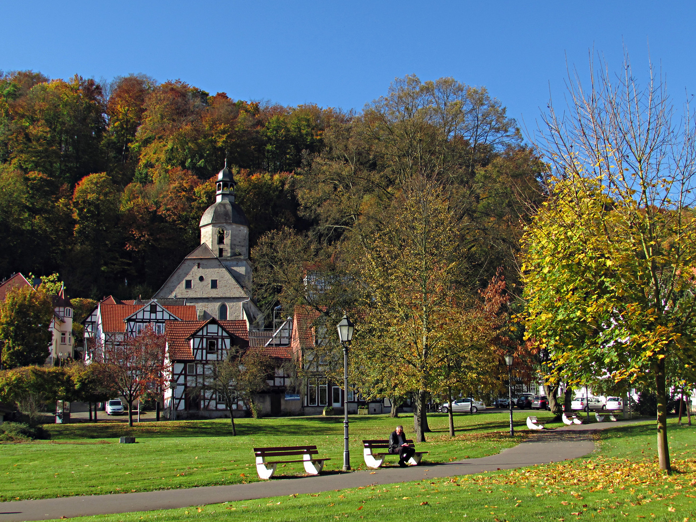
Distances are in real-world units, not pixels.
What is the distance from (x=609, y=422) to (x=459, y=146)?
21.8m

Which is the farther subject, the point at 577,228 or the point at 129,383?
the point at 129,383

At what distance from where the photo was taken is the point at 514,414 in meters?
37.8

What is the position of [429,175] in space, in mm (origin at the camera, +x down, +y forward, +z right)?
(-5161, 37469, 4956)

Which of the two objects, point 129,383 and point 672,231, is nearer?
point 672,231

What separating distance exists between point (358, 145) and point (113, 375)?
23.0 m

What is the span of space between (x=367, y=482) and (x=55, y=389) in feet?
84.0

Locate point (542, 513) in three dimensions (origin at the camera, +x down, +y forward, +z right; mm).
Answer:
(3552, 8711, 2736)

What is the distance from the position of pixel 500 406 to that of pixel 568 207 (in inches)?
1569

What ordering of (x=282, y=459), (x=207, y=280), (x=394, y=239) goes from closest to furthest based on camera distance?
(x=282, y=459) → (x=394, y=239) → (x=207, y=280)

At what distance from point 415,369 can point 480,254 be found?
18.0 m

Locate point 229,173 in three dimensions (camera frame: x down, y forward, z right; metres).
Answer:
(-9.28, 65.88, -12.57)

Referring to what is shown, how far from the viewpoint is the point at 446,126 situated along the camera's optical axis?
147 ft

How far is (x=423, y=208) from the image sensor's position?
25500mm

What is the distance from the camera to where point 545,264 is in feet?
40.8

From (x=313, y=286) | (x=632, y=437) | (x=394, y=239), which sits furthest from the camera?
(x=313, y=286)

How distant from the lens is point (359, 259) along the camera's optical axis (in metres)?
32.8

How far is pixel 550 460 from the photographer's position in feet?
52.3

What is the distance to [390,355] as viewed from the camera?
23328 millimetres

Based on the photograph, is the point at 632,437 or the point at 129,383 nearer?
the point at 632,437

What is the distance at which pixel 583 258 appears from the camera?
11.6 metres

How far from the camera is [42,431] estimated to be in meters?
25.6

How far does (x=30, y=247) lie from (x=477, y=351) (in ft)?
191
